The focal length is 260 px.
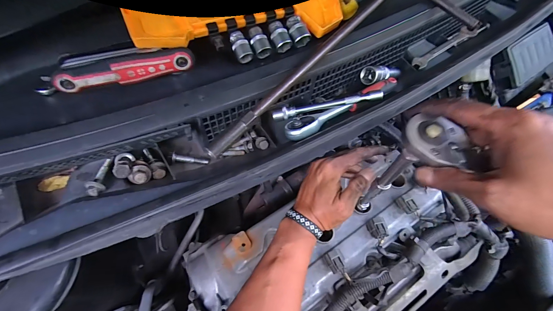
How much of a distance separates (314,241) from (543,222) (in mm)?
214

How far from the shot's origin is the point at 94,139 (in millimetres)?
211

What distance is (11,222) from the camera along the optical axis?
243 millimetres

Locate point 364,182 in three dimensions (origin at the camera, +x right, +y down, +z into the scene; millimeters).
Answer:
(105, 32, 316)

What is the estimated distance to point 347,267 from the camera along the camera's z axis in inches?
15.86

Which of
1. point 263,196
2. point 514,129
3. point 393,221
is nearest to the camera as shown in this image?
point 514,129

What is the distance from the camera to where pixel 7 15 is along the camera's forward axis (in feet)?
0.774

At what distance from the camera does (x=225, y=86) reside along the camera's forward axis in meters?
0.236

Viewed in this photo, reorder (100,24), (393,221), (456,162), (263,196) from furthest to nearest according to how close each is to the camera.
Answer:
(263,196) → (393,221) → (100,24) → (456,162)

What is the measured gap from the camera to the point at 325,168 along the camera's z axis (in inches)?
13.11

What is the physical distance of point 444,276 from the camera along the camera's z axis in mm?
419

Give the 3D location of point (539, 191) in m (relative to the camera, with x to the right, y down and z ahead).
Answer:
(0.172, 0.024, 0.173)

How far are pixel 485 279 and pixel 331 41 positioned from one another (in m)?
0.498

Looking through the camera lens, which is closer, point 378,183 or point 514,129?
point 514,129

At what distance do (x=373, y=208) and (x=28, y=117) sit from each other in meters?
0.459

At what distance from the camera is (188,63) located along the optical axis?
0.795 ft

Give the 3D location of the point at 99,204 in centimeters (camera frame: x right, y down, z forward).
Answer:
(-15.2, 4.2, 22.6)

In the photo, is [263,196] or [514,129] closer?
[514,129]

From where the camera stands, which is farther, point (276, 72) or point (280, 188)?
point (280, 188)

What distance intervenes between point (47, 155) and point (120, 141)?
0.052 meters

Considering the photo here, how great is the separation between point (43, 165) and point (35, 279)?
167 millimetres

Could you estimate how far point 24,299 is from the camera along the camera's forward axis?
28.4 centimetres

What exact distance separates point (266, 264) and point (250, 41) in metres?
0.247
